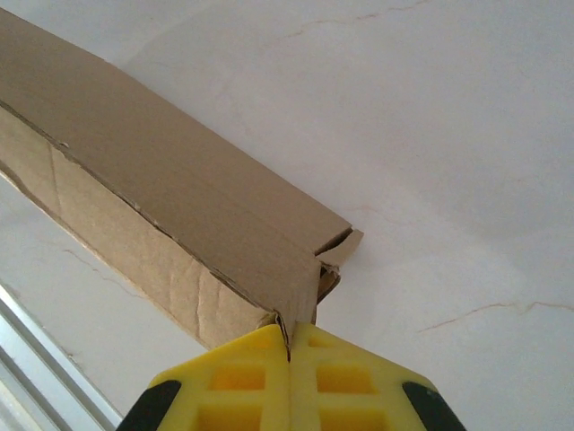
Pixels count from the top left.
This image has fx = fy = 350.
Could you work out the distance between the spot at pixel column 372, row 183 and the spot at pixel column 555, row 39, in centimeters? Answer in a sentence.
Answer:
Taking depth into account, the spot at pixel column 372, row 183 and the spot at pixel column 555, row 39 are 18 cm apart.
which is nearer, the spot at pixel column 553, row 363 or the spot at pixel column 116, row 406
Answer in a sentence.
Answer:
Looking at the spot at pixel column 553, row 363 and the spot at pixel column 116, row 406, what sits nearer the lens is the spot at pixel column 553, row 363.
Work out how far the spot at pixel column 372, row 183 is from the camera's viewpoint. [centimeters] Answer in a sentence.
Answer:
The estimated depth of the spot at pixel column 372, row 183 from the camera is 28 cm.
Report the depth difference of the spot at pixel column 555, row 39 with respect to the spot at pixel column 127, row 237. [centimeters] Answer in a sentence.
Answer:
Taking the spot at pixel column 127, row 237 as the reference, the spot at pixel column 555, row 39 is farther away by 14 cm.
